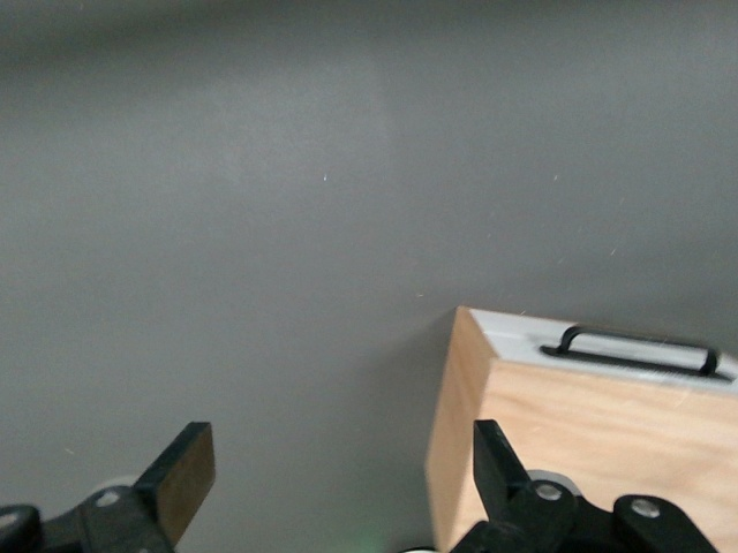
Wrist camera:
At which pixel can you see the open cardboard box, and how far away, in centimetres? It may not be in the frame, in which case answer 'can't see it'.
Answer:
can't see it
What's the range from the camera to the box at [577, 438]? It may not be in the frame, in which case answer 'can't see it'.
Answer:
About 43.2 cm
